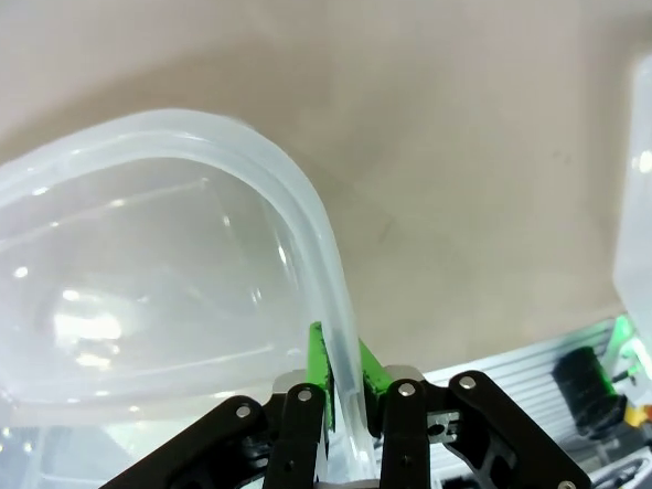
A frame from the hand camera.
[request] Between the surface at (442,347) and the surface at (189,298), how far is it?
[reply] roughly 173mm
[request] How far back from the lens is the surface at (113,0)?
[reply] roughly 134mm
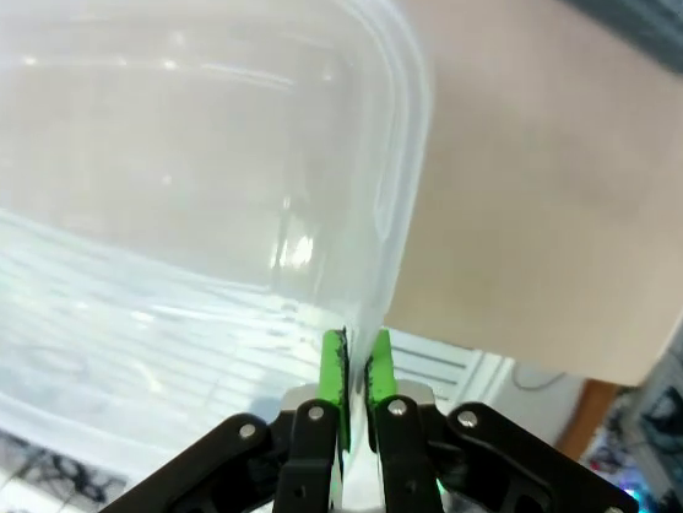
[request] Between the surface at (535,52) and the surface at (545,204), how far is it?
[reply] roughly 127mm
[request] How far back from the lens is the surface at (545,204)?
[reply] roughly 349mm
